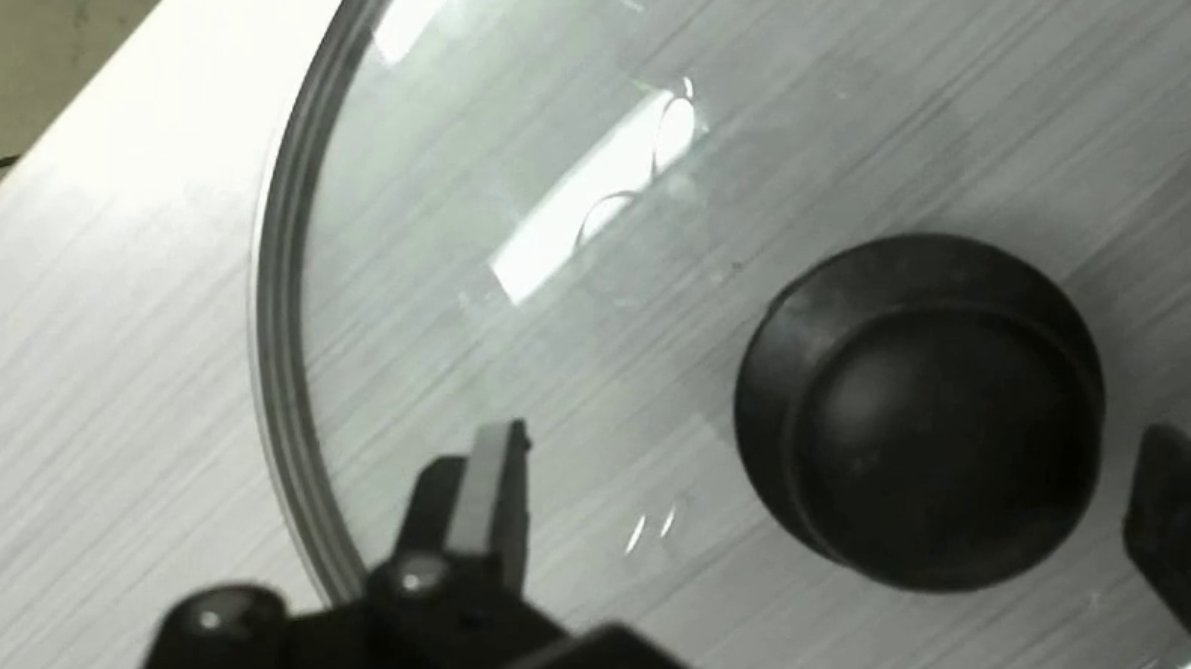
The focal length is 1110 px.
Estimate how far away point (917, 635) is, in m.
0.234
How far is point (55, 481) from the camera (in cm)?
24.2
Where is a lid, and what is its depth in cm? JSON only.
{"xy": [1074, 36], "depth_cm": 19.9}
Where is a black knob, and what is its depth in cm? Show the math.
Location: (920, 383)
Endpoints: (736, 412), (1102, 412)
Size in pixels = 1102 - 736 = 366 px
Real size ≈ 5.6 cm
Depth = focal length * real size / size in pixels = 1110 * 5.6 / 366 = 17.0 cm
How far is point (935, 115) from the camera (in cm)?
20.5
